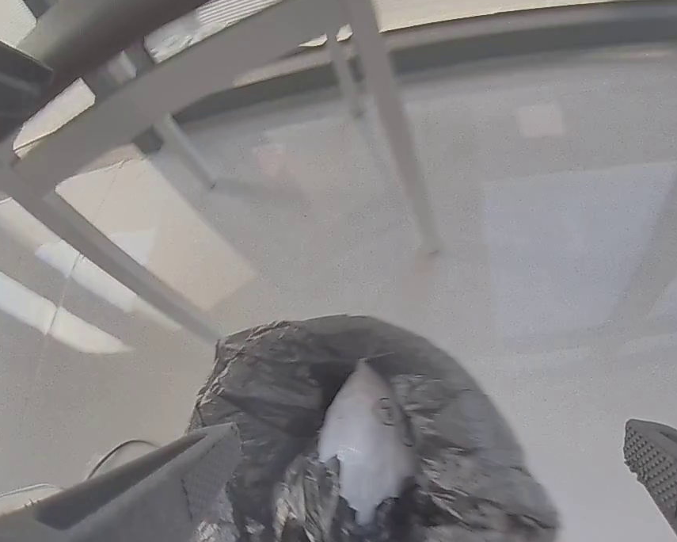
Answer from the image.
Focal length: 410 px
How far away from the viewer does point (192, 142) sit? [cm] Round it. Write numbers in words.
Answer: Ninety-three centimetres
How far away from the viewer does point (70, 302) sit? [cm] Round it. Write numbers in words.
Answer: Eighty-one centimetres
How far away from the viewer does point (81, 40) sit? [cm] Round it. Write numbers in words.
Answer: Twenty-four centimetres
